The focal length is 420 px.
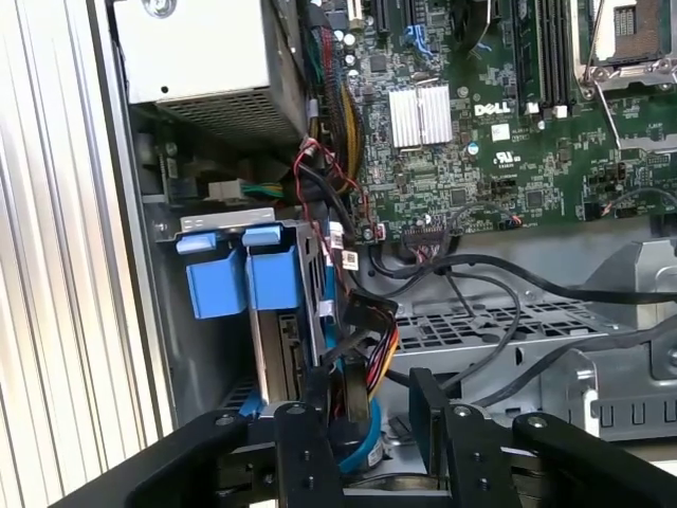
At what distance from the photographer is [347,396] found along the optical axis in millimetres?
161

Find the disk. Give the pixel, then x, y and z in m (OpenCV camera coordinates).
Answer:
(276, 349), at (-0.031, 0.044, 0.205)

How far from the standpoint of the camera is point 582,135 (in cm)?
31.3

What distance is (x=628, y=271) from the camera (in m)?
0.249

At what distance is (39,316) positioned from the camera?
1.202ft

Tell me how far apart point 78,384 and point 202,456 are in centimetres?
35.2

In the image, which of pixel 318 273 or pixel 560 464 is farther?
pixel 318 273

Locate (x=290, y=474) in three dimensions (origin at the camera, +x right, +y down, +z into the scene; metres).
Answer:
(-0.010, 0.042, 0.081)

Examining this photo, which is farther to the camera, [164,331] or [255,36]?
[164,331]

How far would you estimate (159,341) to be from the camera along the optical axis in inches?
7.59

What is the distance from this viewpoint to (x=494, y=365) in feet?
0.832

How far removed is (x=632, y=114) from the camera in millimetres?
309

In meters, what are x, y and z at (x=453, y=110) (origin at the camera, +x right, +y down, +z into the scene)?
(0.086, -0.112, 0.313)

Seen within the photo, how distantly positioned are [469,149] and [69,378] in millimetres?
394

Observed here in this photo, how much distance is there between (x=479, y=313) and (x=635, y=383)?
107 millimetres

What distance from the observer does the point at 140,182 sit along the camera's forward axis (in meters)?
0.195

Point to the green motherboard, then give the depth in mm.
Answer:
[476, 137], 315 mm

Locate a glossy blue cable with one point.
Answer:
[373, 428]

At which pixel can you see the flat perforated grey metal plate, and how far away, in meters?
(497,324), 0.291 meters

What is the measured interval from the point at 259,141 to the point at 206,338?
136 millimetres

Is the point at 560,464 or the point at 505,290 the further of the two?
the point at 505,290
